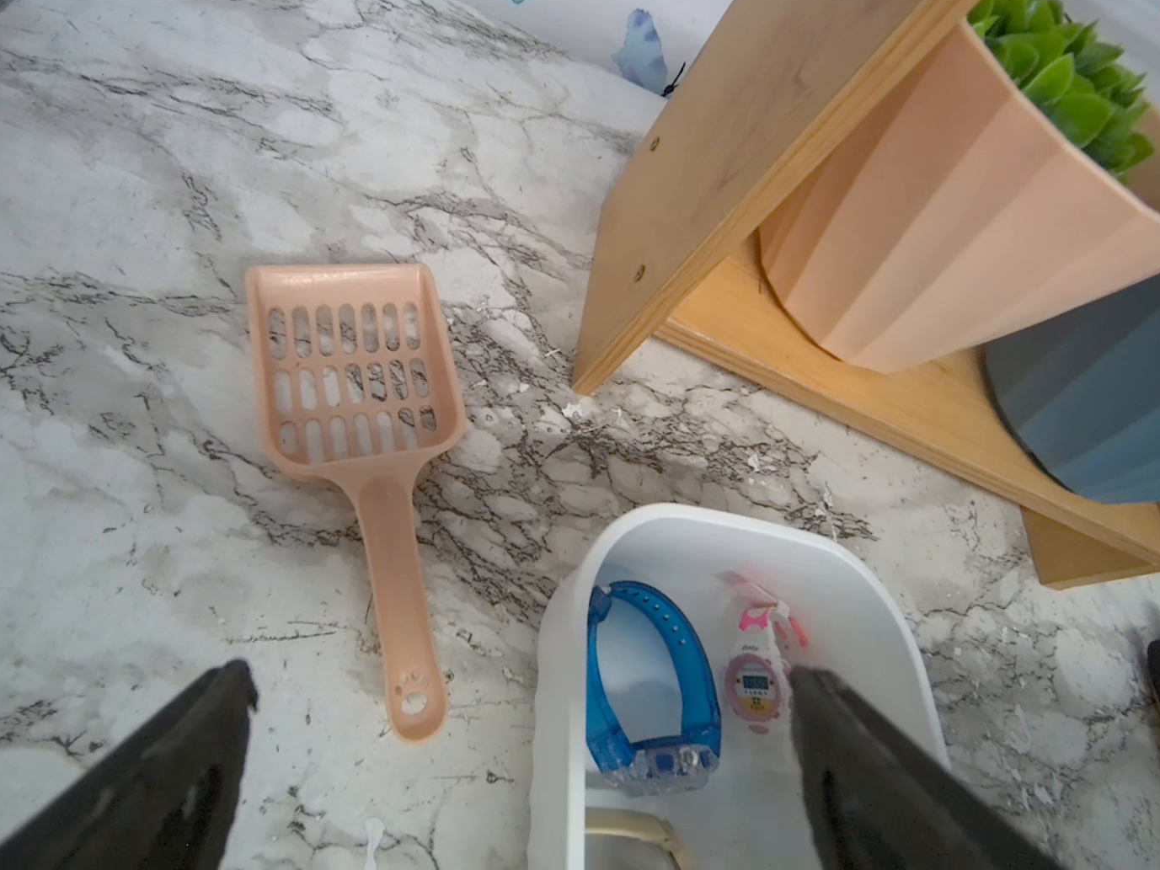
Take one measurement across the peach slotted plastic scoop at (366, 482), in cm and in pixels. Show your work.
Real size ≈ 18.3 cm
Endpoints: (347, 265), (388, 713)
Apparent size = √((388 - 347)² + (713 - 265)²) = 450 px
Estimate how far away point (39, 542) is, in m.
0.206
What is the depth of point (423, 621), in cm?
22.0
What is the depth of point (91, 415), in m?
0.230
